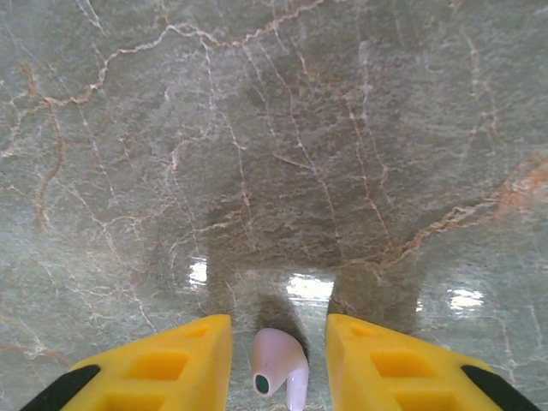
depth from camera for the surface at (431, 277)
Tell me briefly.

Roughly 8.3 cm from the viewpoint.

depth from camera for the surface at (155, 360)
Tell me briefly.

Roughly 7.1 cm from the viewpoint.

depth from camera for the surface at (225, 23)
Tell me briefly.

Roughly 6.9 cm from the viewpoint.

